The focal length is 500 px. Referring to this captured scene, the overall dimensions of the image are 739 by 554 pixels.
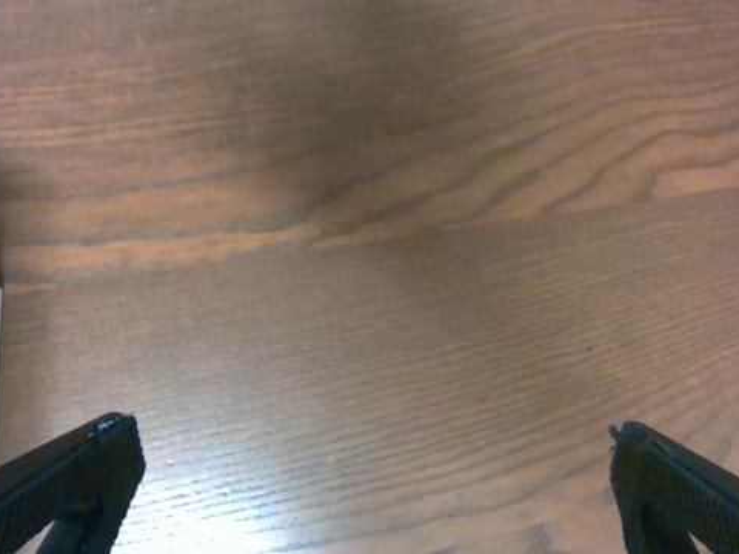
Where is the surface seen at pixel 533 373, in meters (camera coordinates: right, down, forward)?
(0.100, 0.059, 0.303)

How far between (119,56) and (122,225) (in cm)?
9.9

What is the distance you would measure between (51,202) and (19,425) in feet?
0.39

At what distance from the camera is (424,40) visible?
31.5cm

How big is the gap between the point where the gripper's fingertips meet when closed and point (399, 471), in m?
0.20

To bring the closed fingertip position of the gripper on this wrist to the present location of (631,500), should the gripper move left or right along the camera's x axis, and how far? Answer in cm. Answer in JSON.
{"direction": "right", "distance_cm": 4.7}

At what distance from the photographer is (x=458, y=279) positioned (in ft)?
0.99

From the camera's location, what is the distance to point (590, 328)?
312mm

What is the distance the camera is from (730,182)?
340mm

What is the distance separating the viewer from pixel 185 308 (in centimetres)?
27.6

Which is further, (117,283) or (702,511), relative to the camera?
(117,283)

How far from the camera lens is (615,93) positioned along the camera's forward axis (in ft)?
1.09

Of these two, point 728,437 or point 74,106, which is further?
point 728,437

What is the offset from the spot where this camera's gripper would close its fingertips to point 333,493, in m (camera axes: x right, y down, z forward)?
(-0.020, 0.086, 0.183)

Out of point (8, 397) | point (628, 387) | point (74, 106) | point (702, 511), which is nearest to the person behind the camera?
point (702, 511)

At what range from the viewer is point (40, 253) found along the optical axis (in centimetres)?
26.7

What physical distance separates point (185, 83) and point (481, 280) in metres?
0.21

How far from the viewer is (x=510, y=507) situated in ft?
0.96

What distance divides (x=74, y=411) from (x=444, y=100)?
10.89 inches

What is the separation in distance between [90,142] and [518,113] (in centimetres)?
25.7

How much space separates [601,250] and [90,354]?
0.31 m

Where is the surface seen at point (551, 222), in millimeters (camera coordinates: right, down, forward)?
(116, -35, 316)

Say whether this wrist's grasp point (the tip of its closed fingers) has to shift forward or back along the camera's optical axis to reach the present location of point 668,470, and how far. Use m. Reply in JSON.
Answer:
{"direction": "back", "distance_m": 0.018}

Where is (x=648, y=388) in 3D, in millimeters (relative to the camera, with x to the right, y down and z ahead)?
(177, 71, 314)

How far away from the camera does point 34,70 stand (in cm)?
27.6

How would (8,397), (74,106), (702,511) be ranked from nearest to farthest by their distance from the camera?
(702,511)
(8,397)
(74,106)
